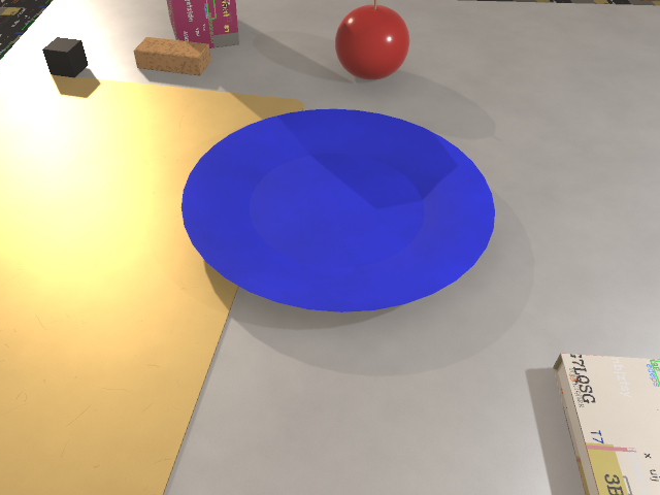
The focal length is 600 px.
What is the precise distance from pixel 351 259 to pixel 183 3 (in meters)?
0.380

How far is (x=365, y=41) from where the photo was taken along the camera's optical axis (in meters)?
0.590

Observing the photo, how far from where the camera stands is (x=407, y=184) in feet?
1.664

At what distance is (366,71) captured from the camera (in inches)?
24.01

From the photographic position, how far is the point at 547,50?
0.700 meters

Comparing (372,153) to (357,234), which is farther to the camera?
(372,153)

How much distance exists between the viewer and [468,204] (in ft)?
1.559

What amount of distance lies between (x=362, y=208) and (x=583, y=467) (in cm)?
24.0

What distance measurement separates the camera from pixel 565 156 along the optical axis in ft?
1.809

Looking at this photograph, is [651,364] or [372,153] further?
[372,153]

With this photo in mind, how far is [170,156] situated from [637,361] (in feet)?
1.306

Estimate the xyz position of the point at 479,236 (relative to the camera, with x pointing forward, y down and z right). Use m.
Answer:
(0.446, -0.008, 0.110)

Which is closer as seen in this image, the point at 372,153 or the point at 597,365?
the point at 597,365

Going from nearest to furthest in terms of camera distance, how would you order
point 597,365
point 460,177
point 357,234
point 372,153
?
1. point 597,365
2. point 357,234
3. point 460,177
4. point 372,153

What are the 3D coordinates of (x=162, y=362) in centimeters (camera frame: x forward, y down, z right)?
(37.7, 7.3, -10.7)

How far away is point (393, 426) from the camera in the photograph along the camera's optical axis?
0.353 m

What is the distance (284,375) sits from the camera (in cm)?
37.5

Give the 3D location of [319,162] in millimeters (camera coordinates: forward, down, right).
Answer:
(525, -75, -10)

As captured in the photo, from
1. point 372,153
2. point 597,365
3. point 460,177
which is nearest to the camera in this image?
point 597,365

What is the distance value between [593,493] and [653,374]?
87mm

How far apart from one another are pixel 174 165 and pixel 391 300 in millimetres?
243

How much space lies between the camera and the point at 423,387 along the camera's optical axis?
1.224 ft
